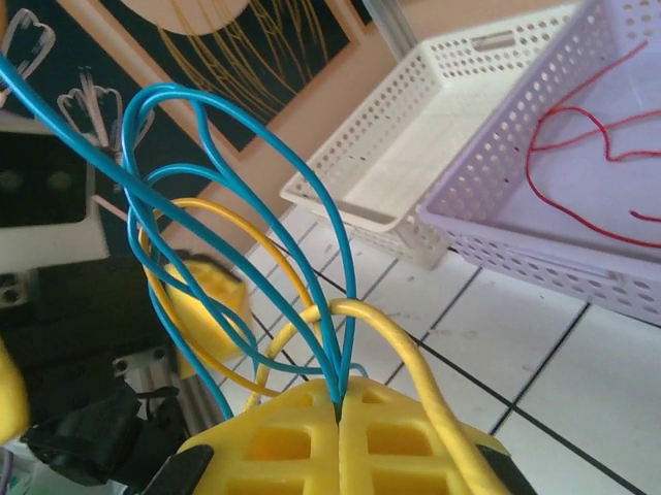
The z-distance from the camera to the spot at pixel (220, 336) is 172 mm.
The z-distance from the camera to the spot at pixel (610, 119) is 401 mm.
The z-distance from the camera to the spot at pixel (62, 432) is 364 mm.
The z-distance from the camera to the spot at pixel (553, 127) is 422 mm.
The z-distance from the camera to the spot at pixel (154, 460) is 426 mm.
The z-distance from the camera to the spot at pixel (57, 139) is 173 mm.
